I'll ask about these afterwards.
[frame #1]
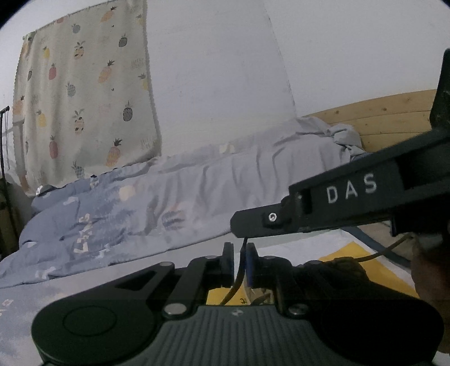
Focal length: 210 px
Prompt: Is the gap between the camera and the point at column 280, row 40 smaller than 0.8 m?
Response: no

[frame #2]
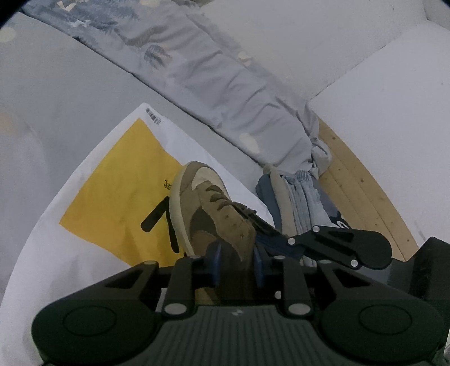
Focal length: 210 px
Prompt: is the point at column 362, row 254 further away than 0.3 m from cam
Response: no

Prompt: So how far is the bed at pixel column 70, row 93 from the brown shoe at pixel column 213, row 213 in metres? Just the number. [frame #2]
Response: 0.256

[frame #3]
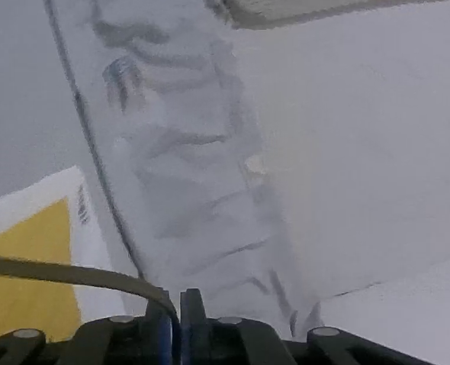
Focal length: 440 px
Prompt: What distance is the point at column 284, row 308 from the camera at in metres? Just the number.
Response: 1.134

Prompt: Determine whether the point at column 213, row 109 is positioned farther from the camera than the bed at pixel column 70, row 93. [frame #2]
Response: yes

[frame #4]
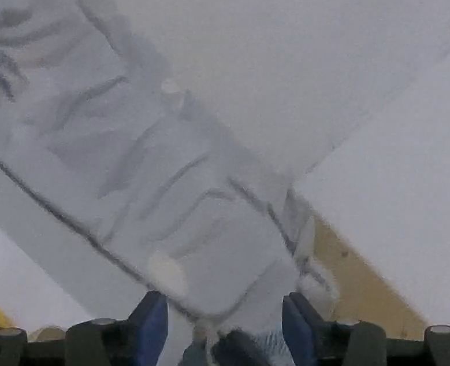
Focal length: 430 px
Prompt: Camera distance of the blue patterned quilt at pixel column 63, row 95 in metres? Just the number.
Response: 0.718

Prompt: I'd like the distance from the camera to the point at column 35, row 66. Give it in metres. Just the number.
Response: 0.682

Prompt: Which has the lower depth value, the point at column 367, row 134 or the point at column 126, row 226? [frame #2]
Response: point at column 126, row 226

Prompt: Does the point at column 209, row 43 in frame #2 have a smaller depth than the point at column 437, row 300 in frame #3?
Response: yes

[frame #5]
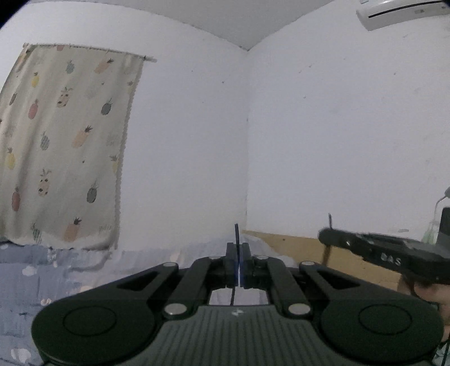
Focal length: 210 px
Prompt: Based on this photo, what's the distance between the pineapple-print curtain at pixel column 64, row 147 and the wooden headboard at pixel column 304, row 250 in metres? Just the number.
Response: 1.694

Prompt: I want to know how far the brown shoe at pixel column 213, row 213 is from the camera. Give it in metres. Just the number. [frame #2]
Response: 0.210

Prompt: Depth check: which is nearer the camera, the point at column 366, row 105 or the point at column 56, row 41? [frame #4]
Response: point at column 56, row 41

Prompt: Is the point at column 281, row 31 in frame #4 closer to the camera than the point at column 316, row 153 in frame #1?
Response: no

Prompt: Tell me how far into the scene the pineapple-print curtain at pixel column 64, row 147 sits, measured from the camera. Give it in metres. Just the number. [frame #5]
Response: 0.980

